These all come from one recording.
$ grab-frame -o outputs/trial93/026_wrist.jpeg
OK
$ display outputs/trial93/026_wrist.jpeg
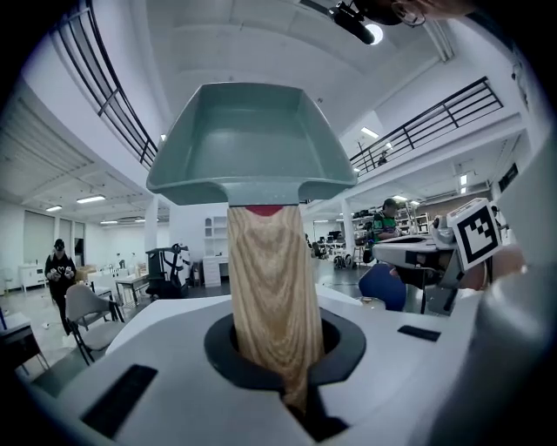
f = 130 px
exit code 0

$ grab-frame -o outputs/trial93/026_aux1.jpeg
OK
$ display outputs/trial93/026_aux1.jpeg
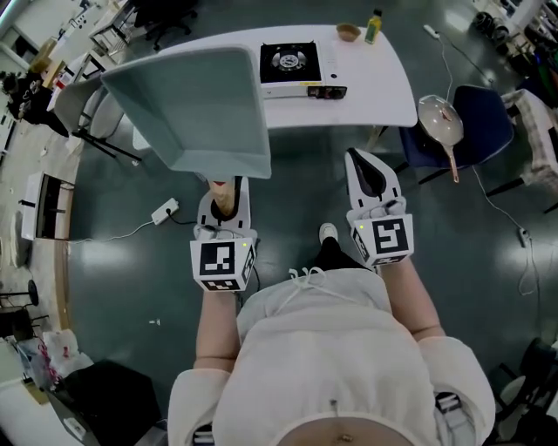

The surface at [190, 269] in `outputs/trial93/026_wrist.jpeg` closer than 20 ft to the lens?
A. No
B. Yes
B
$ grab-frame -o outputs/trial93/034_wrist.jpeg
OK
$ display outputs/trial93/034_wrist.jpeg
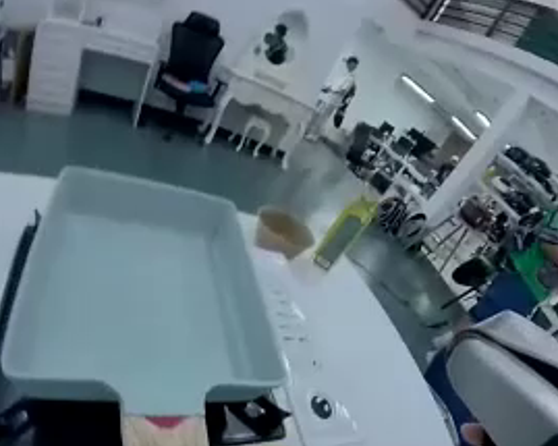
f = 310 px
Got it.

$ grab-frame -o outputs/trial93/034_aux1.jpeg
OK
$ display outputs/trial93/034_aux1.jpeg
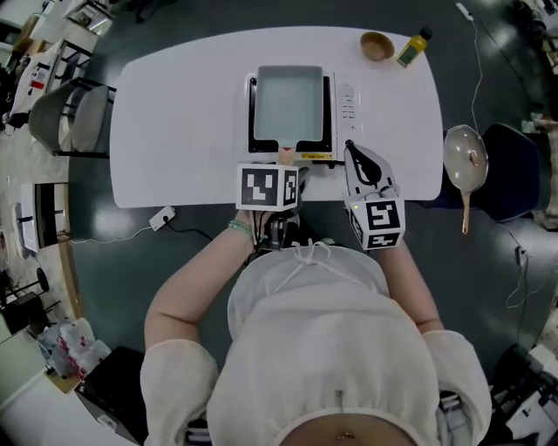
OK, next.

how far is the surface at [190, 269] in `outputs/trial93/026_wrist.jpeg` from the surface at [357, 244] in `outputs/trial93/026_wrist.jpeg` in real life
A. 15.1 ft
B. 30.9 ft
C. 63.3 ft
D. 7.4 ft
A
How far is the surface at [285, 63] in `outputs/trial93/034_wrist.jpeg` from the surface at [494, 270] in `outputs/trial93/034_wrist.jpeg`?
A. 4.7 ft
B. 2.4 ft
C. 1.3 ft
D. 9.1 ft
D
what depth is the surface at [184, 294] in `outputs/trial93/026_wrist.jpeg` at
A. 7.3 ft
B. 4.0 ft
A
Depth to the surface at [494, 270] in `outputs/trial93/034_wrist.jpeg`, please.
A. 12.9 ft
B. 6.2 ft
B
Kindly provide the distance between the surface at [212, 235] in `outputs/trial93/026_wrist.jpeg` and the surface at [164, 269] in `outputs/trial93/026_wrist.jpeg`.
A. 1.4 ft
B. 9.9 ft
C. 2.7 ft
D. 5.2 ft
D
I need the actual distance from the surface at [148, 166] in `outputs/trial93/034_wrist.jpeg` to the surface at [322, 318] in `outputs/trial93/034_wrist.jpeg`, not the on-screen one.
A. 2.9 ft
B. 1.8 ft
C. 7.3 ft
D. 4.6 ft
C
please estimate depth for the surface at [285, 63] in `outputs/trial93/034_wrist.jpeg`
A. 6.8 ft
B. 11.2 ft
B
